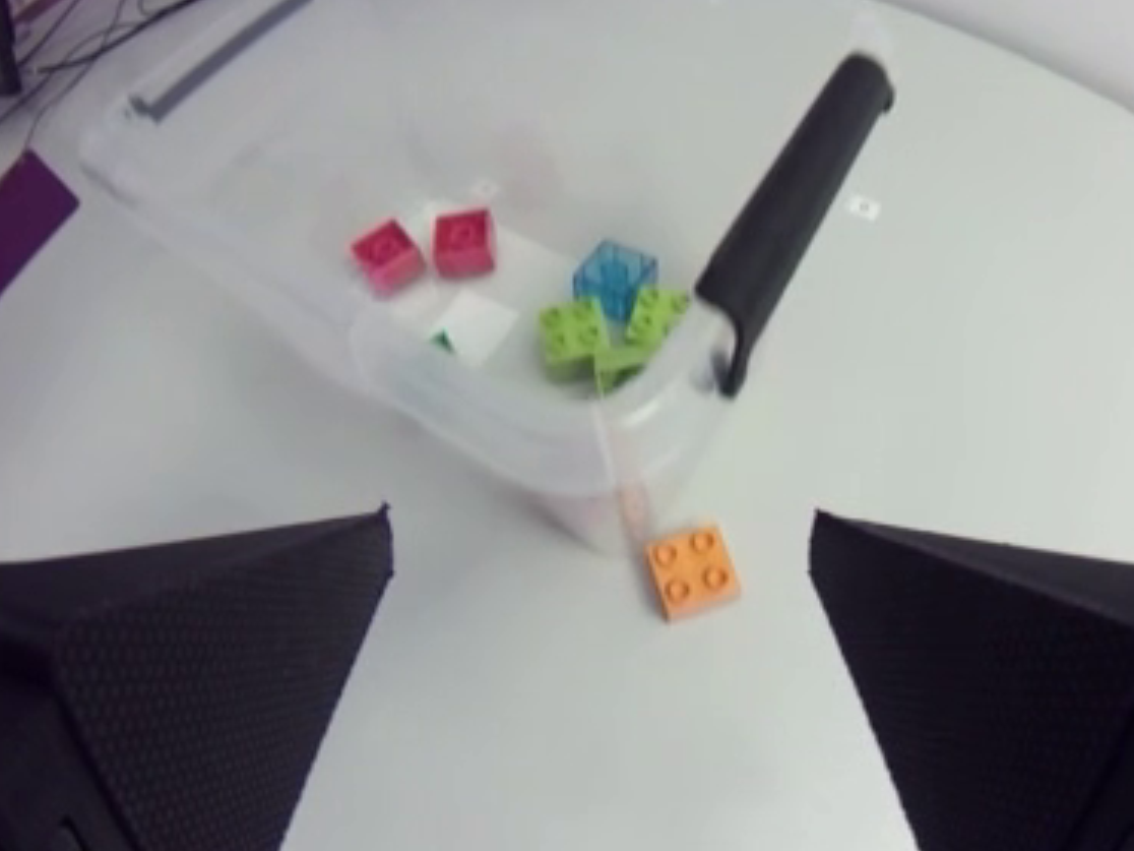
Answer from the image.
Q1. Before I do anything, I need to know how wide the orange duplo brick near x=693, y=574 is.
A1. Approx. 31 millimetres

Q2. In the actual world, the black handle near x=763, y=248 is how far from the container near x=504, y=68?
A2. Approx. 227 millimetres

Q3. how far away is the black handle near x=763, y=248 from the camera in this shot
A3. Approx. 145 millimetres

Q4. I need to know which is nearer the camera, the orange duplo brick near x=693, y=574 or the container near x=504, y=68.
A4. The orange duplo brick

